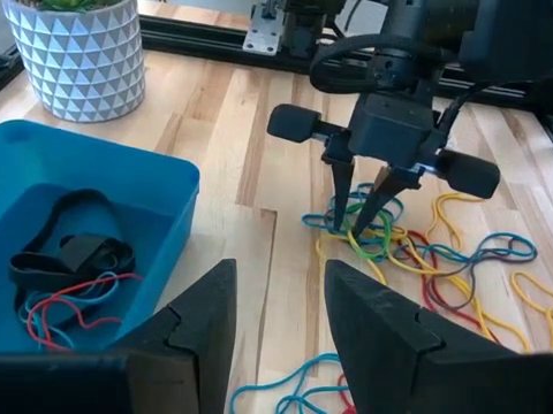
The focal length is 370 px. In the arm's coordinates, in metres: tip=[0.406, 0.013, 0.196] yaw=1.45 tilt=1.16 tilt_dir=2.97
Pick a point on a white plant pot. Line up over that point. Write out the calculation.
White plant pot: at (80, 50)
Spot straight below the gripper: below the picture
Error right in the picture ≈ -0.173 m
Error up in the picture ≈ 0.309 m
Picture right, in the arm's axes = (cos(yaw), sin(yaw)) = (cos(1.45), sin(1.45)) = (0.121, 0.993)
Picture up, in the arm's axes = (-sin(yaw), cos(yaw)) = (-0.993, 0.121)
Move = error right × picture right + error up × picture up = -0.173 × (0.121, 0.993) + 0.309 × (-0.993, 0.121) = (-0.328, -0.134) m
New position = tip + move = (0.406, 0.013) + (-0.328, -0.134) = (0.078, -0.121) m
Distance to move = √((-0.328)² + (-0.134)²) = 0.354 m
Lined up before moving (within 0.02 m)? 0.354 ≥ 0.02, so no
